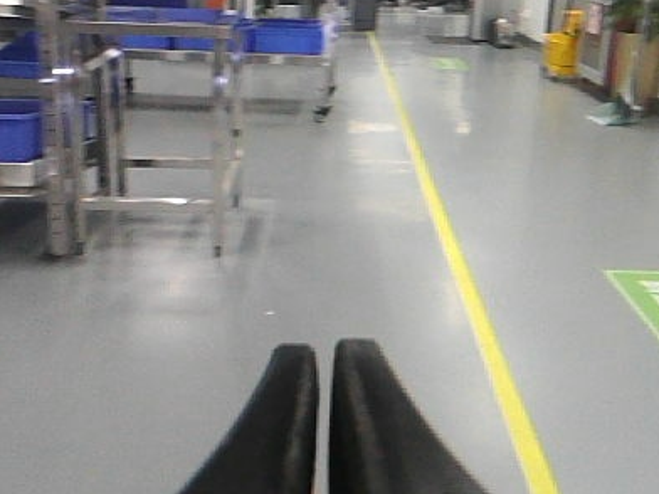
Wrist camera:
So how far is the surface at (246,456) from the surface at (160,355)? Answer in feet.
Answer:
7.0
Between the surface at (439,242) and the surface at (488,298), which is nearer the lens?
Answer:
surface at (488,298)
Please report the distance between the lens and the surface at (607,257). Answer in feet.
Answer:
9.6
What's the z-distance of the surface at (160,355) from the camera? Answer in feet.
Answer:
7.1
